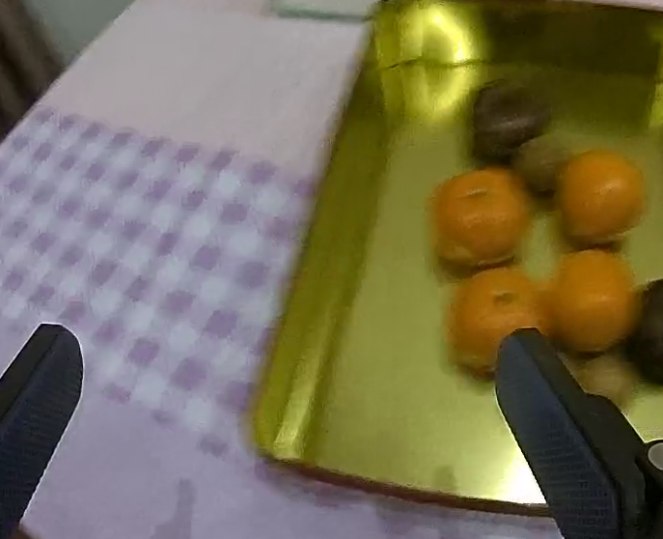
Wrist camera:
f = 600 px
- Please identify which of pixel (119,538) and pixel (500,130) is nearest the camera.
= pixel (119,538)
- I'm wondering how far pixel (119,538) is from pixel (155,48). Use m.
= 0.315
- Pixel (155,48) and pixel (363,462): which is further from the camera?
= pixel (155,48)
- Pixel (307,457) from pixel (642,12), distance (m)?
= 0.262
